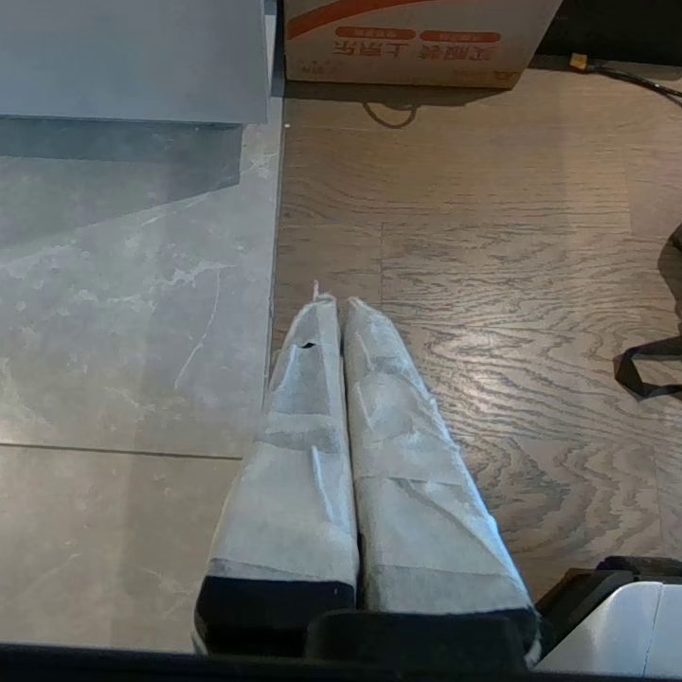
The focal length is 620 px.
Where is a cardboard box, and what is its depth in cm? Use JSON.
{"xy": [457, 44], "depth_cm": 73.6}
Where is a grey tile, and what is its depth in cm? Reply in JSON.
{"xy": [25, 296], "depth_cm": 74.1}
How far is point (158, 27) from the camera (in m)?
0.548
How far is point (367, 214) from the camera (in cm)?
76.8
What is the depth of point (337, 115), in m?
0.809
